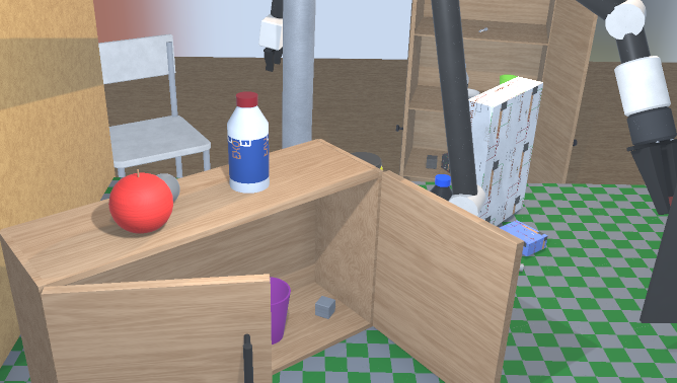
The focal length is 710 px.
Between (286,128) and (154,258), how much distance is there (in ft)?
1.128

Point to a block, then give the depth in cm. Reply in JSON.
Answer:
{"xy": [324, 307], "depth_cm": 119.9}

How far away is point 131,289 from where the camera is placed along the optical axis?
0.786m

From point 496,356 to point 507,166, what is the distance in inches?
22.83

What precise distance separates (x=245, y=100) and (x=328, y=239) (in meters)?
0.362

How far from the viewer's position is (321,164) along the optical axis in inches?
43.08

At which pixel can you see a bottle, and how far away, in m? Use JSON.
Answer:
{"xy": [248, 146], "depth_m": 0.969}

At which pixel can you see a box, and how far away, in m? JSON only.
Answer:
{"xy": [529, 235], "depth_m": 1.442}

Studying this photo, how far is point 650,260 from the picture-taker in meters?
1.427

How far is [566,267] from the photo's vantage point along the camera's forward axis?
54.87 inches

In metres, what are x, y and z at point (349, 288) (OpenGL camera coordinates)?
(0.018, -0.166, -1.223)

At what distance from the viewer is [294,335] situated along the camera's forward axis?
3.822ft

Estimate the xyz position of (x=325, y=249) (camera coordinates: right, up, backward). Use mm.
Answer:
(-22, -102, -1248)

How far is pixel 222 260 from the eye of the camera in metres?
1.145

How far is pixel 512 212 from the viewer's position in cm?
157.5

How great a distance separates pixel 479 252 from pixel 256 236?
0.389 metres

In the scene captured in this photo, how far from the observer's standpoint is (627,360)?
115.6cm
